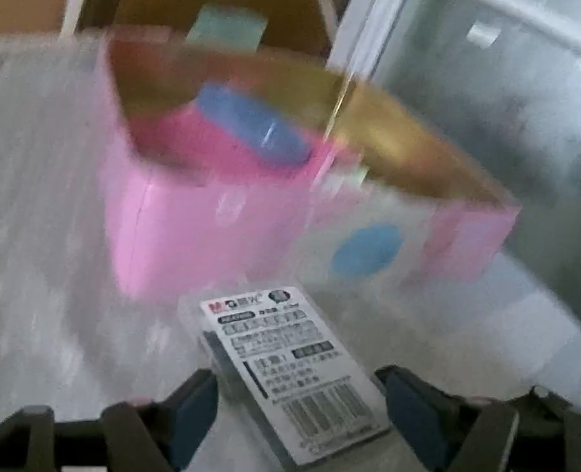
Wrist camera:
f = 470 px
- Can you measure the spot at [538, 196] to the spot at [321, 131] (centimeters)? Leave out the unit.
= 27.0
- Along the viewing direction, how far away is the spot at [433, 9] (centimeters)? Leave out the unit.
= 56.3
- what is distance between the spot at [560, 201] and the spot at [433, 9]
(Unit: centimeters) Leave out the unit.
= 30.0
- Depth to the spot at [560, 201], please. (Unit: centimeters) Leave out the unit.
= 47.9
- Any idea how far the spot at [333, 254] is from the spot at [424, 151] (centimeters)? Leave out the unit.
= 22.8
